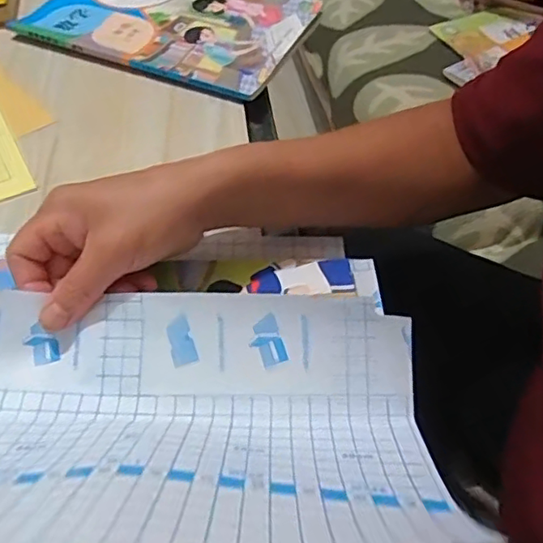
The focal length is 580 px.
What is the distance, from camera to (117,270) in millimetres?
313

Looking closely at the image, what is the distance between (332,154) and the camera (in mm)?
361

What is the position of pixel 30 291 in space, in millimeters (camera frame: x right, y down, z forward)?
(-132, 11, 320)

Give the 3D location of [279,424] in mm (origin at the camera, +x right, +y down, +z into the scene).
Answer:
(4, 77, 302)

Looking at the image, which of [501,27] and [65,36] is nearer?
[65,36]

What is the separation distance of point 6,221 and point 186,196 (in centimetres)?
17.1

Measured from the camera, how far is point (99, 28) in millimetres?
547

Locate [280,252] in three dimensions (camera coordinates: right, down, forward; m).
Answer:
(0.006, -0.013, 0.393)

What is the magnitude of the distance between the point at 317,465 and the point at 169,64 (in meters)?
0.387

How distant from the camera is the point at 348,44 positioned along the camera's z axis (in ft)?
2.890

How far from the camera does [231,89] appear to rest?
0.495 metres

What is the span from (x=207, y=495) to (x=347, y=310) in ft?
0.403

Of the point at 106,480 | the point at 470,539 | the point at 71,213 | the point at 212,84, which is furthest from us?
the point at 212,84

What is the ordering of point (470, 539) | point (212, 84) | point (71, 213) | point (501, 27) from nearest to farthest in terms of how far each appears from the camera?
point (470, 539), point (71, 213), point (212, 84), point (501, 27)

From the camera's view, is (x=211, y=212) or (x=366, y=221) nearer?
(x=211, y=212)

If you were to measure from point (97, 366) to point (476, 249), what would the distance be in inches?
19.83

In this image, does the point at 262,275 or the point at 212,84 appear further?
the point at 212,84

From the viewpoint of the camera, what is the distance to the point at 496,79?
0.357 m

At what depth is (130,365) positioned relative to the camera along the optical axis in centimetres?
31.5

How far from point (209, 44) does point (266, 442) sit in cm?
39.6

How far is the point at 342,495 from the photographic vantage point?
23.2 centimetres

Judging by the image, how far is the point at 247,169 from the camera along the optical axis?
0.336m

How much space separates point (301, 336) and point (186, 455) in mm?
88
